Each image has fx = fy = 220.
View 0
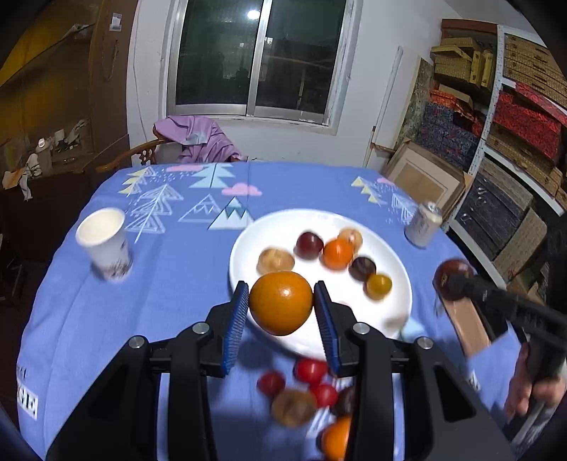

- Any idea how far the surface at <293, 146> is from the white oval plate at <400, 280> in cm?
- The distance is about 126.8 centimetres.
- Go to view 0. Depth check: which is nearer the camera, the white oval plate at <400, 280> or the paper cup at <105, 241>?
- The paper cup is nearer.
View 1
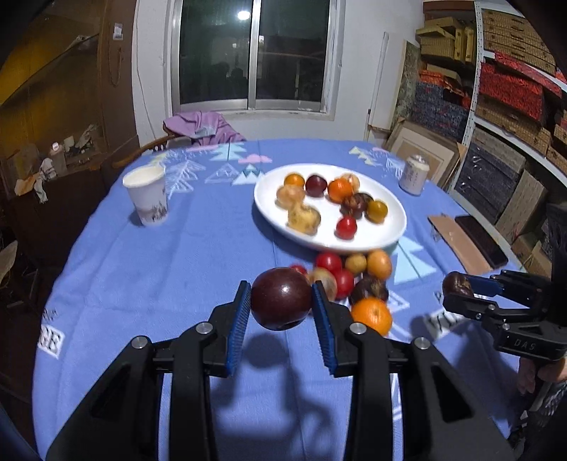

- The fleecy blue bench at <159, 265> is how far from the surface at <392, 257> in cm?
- It comes to 32.8 centimetres.
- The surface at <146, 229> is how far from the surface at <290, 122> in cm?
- Roughly 134.6 centimetres in a straight line.
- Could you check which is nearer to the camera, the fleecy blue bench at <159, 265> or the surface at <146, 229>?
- Going with the fleecy blue bench at <159, 265>.
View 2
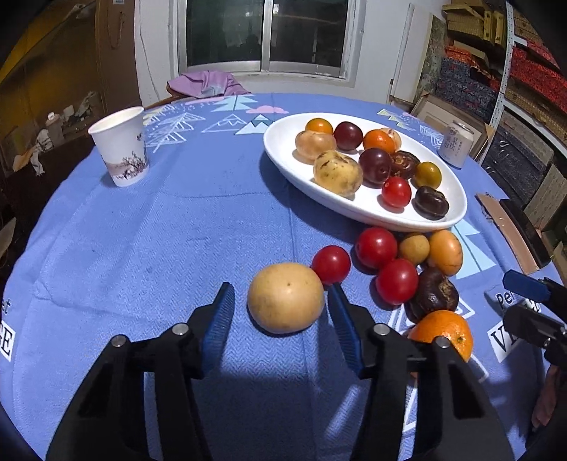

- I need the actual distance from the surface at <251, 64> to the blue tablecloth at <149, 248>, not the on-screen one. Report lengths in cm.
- Looks like 144.6 centimetres.
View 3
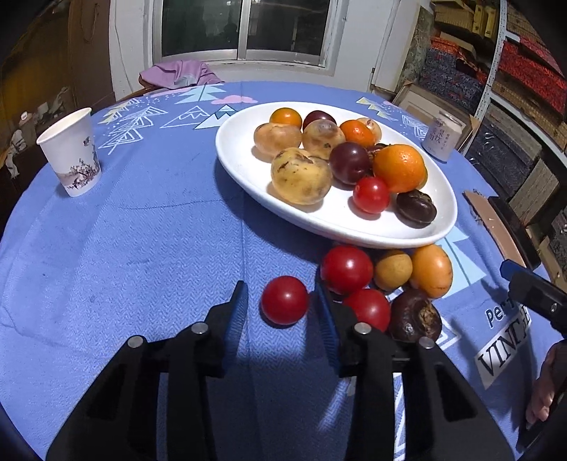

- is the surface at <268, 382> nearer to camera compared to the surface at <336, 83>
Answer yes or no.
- Yes
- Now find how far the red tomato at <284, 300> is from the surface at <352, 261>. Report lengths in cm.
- 4.5 centimetres or so.
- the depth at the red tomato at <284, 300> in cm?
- 10.6 centimetres, roughly.
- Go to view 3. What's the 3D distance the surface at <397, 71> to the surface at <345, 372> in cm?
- Roughly 176.1 centimetres.
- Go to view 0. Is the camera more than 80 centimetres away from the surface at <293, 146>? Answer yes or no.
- Yes
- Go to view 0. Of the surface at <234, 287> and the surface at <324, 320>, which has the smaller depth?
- the surface at <324, 320>
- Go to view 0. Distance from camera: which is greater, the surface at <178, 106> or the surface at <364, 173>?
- The surface at <178, 106> is more distant.
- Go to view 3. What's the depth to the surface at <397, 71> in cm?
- 105.5 centimetres, roughly.
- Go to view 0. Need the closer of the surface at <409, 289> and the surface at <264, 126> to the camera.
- The surface at <409, 289> is the nearer one.
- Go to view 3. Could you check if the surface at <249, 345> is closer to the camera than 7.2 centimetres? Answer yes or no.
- No
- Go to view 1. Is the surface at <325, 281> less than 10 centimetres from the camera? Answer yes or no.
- No
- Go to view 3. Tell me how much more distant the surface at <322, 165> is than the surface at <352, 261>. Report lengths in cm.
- The surface at <322, 165> is farther by 2.9 centimetres.
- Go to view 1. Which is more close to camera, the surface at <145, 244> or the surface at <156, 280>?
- The surface at <156, 280> is the nearer one.
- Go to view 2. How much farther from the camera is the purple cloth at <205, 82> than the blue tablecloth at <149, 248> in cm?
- Roughly 66.8 centimetres.
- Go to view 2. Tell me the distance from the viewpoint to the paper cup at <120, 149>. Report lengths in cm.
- It's 17.9 centimetres away.
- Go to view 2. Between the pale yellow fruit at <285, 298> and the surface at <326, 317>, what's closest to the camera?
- The pale yellow fruit at <285, 298> is nearer.
